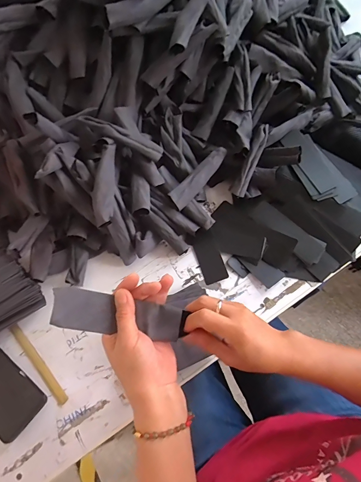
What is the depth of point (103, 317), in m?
0.344
